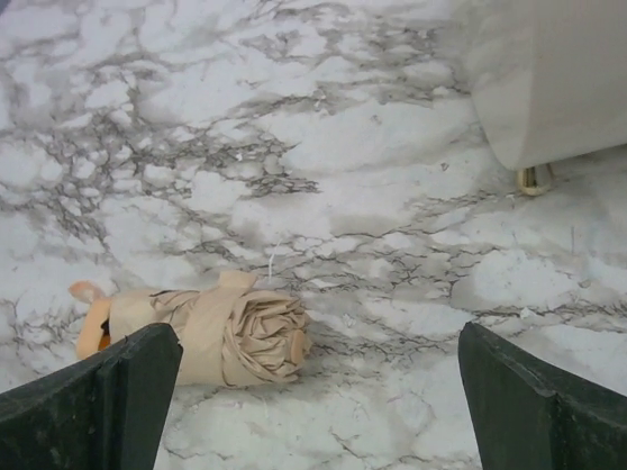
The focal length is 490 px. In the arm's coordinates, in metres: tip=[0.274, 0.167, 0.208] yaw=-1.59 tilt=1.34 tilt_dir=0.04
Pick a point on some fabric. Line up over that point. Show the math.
Fabric: at (239, 325)
Spot straight below the gripper: (402, 428)
Offset right in the image ≈ -0.092 m
Offset up in the image ≈ 0.058 m
Image right, in the arm's axes = (cos(yaw), sin(yaw)) = (cos(-1.59), sin(-1.59)) = (-0.019, -1.000)
Image up, in the arm's axes = (-sin(yaw), cos(yaw)) = (1.000, -0.019)
Move = offset right × image right + offset up × image up = -0.092 × (-0.019, -1.000) + 0.058 × (1.000, -0.019) = (0.060, 0.091) m
Target = tip + move = (0.274, 0.167) + (0.060, 0.091) = (0.334, 0.258) m
Length of the move = √(0.060² + 0.091²) = 0.109 m
Already lined up (within 0.02 m)? 0.109 ≥ 0.02, so no
